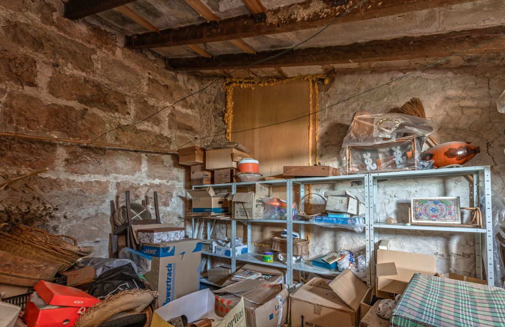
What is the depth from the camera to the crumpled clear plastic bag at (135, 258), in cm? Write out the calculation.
Edges: (123, 248), (150, 270)
Physical span parallel to the image plane ≈ 30.1 cm
Span in pixels = √((150 - 123)² + (270 - 248)²) = 35 px
Focal length ≈ 270 px
Distance from the camera = focal length × physical span / span in pixels = 270 × 30.1 / 35 = 232.2 cm
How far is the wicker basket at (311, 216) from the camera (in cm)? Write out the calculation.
Edges: (298, 204), (326, 204)
Physical span parallel to the image plane ≈ 24.8 cm
Span in pixels = 326 - 298 = 28 px
Distance from the camera = focal length × physical span / span in pixels = 270 × 24.8 / 28 = 239.1 cm
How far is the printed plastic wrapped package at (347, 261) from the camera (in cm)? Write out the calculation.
Edges: (342, 250), (342, 271)
Physical span parallel to the image plane ≈ 16.9 cm
Span in pixels = 271 - 250 = 21 px
Distance from the camera = focal length × physical span / span in pixels = 270 × 16.9 / 21 = 217.3 cm
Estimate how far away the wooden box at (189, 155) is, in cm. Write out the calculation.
Edges: (177, 155), (205, 155)
Physical span parallel to the image plane ≈ 30.4 cm
Span in pixels = 205 - 177 = 28 px
Distance from the camera = focal length × physical span / span in pixels = 270 × 30.4 / 28 = 293.1 cm
